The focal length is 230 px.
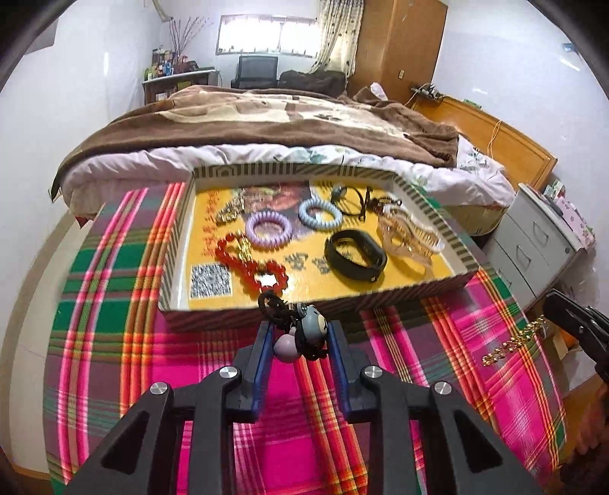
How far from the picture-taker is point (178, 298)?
0.184m

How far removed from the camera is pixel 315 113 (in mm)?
1008

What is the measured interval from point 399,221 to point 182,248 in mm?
236

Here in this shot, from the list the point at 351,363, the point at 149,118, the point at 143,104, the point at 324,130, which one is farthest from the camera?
the point at 143,104

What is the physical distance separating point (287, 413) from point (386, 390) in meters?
0.100

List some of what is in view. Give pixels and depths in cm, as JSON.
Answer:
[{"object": "plaid cloth", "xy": [476, 343], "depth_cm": 19.2}]

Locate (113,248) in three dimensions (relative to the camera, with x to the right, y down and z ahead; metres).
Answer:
(-0.222, -0.021, 0.210)

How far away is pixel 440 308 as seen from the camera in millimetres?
218

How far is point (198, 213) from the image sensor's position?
265mm

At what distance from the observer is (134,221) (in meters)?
0.245

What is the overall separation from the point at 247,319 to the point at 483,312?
0.273 meters

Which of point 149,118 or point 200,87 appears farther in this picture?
point 200,87

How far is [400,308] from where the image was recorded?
213 millimetres

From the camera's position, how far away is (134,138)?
18.80 inches

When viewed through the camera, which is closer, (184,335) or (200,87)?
(184,335)

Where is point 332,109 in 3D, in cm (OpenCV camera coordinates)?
(18.2, -93.2, 116.1)

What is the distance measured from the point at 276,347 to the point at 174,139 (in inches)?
26.07

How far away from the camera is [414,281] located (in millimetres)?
237
